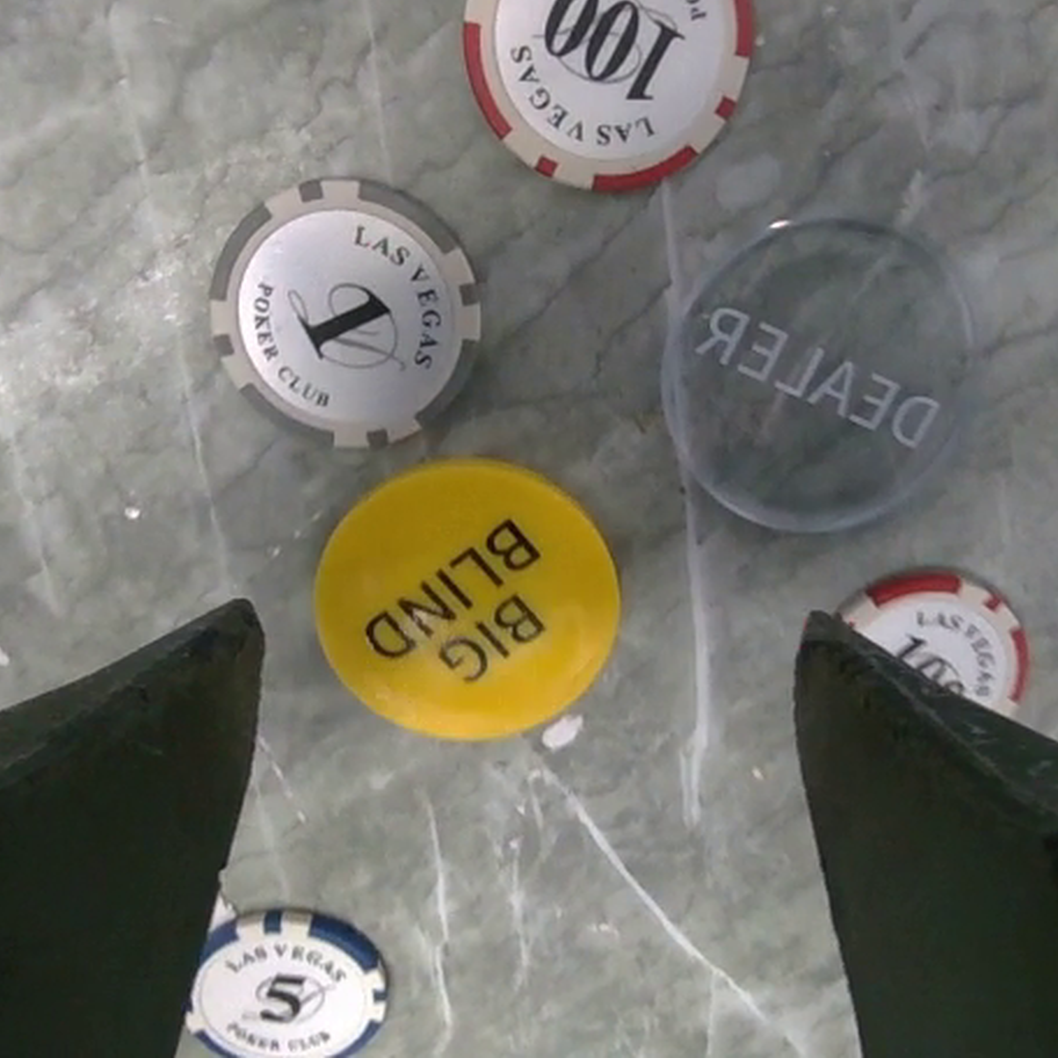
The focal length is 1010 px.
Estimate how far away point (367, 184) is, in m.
0.144
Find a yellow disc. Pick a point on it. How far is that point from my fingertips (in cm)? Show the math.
Where the fingertips would meet: pixel (527, 625), depth ≈ 14.9 cm
Yellow disc: pixel (465, 604), depth ≈ 16.5 cm
Forward = object depth - fingertip depth = 16.5 - 14.9 = 1.6 cm
Right of the fingertips ≈ -1.1 cm
Down from the fingertips ≈ -0.2 cm
Total distance = √(forward² + right² + down²) = √(1.6² + (-1.1)² + (-0.2)²) = 2.0 cm
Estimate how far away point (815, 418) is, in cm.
16.0
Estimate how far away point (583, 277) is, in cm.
15.2
